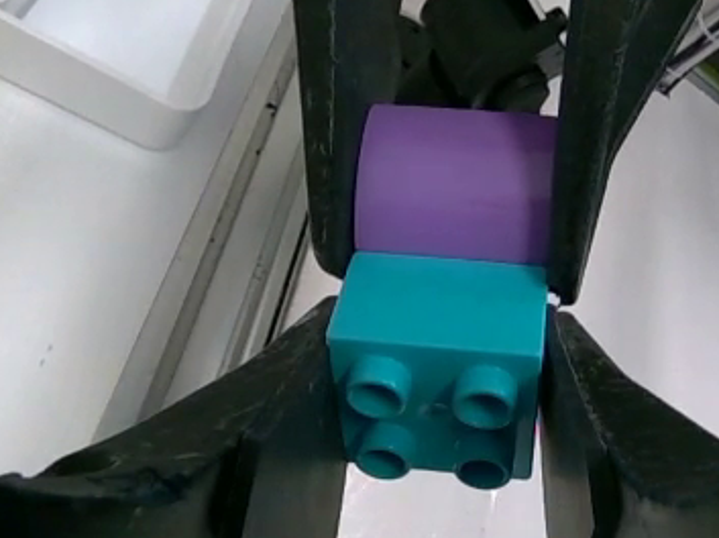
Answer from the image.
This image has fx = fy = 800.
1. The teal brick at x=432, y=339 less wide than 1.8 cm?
no
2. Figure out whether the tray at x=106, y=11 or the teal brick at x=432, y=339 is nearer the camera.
the teal brick
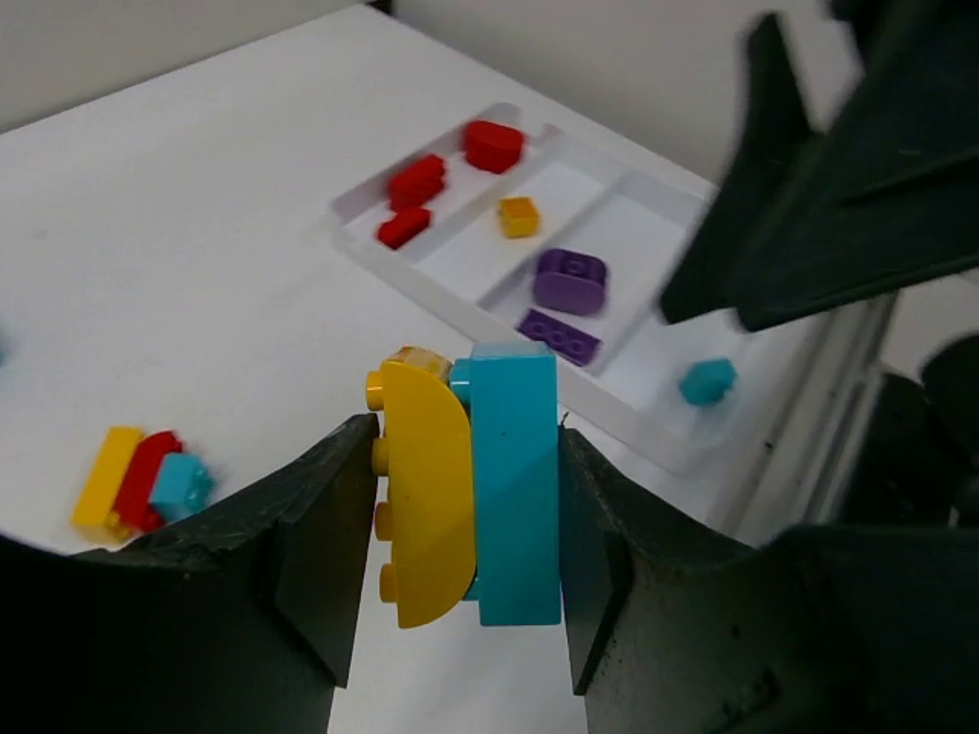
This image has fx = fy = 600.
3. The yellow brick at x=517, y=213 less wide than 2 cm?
no
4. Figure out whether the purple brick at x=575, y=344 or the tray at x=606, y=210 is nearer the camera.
the purple brick
